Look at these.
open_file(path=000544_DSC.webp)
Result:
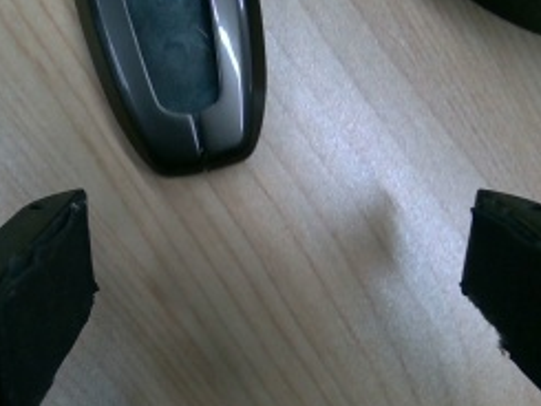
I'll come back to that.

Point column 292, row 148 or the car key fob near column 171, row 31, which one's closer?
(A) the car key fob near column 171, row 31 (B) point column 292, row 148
A

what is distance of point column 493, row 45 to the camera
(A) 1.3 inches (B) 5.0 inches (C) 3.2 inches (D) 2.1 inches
B

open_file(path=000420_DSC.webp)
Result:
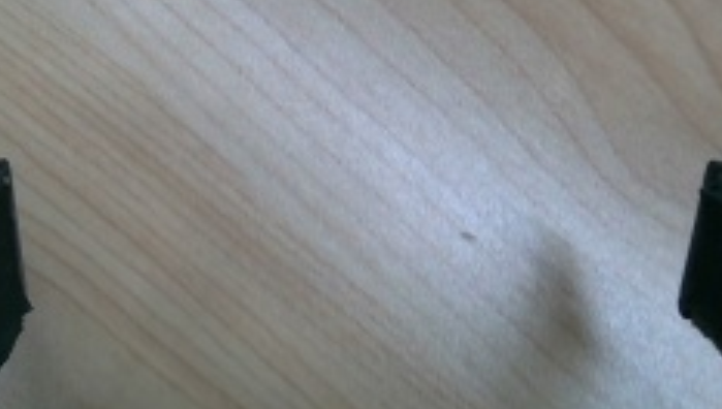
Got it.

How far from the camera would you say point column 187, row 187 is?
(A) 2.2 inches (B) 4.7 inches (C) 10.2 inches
B

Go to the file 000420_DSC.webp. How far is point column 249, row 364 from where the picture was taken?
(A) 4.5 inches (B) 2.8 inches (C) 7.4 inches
A

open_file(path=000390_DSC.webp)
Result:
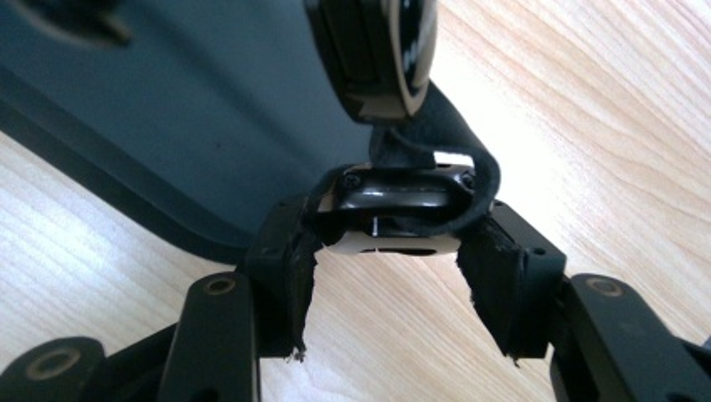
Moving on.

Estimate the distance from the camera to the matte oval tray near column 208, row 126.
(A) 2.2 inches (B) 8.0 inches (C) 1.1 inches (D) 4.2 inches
B

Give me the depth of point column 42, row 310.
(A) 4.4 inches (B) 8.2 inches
B

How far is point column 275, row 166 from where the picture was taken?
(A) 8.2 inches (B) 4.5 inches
A

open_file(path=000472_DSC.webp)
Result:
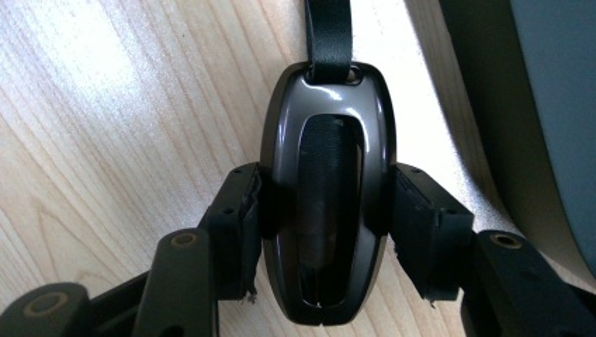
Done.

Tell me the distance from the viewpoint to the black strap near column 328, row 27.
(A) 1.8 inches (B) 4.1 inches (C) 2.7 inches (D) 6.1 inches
C

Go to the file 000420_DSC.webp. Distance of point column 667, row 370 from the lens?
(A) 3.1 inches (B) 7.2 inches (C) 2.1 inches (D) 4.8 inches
D

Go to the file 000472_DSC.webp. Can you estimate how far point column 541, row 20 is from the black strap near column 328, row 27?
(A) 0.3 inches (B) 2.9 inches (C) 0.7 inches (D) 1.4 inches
B

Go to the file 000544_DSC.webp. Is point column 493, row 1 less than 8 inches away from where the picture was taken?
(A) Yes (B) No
A

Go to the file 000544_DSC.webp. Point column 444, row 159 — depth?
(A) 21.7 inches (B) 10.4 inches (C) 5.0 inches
C

